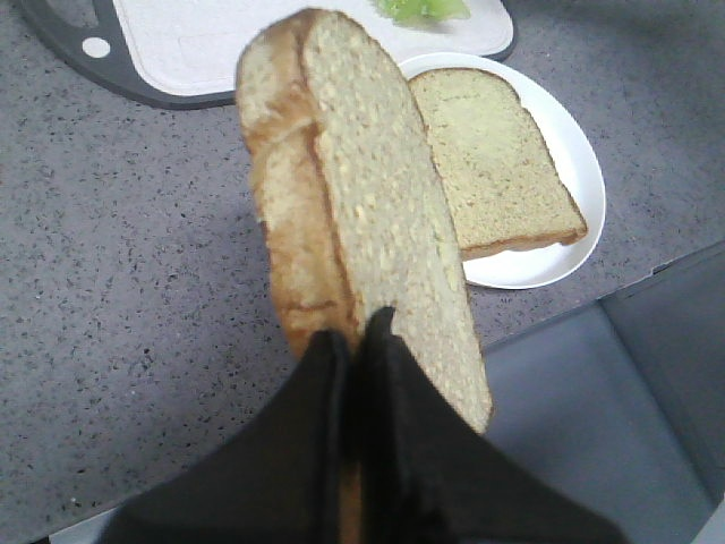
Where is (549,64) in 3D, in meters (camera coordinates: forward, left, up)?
(0.470, -0.157, 0.154)

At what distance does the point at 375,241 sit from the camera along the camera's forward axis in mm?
128

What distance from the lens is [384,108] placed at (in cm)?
15.3

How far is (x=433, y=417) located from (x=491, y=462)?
14 mm

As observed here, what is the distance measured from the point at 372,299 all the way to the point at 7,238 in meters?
0.247

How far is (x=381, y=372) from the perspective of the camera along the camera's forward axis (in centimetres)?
9.9

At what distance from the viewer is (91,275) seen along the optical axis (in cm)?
28.9

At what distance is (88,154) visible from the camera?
12.45 inches

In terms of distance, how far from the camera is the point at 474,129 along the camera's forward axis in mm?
378

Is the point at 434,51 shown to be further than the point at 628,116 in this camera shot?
No

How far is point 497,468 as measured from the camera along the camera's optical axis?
6.9 centimetres

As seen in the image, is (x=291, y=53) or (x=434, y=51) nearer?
(x=291, y=53)

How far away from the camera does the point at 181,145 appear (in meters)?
0.336

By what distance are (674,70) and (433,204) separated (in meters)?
0.458

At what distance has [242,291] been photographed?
0.310m

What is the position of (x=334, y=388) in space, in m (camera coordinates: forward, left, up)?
(0.091, 0.005, -0.023)

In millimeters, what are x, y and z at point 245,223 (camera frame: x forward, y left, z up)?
(327, 70, 14)

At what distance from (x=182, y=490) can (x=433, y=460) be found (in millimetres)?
29

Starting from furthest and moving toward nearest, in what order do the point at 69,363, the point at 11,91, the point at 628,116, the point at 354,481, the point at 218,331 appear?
the point at 628,116 → the point at 11,91 → the point at 218,331 → the point at 69,363 → the point at 354,481

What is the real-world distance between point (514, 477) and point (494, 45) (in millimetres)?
433

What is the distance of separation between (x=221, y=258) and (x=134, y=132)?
0.094 metres

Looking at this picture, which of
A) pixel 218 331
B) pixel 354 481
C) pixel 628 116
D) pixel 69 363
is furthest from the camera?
pixel 628 116

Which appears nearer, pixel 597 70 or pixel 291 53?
pixel 291 53
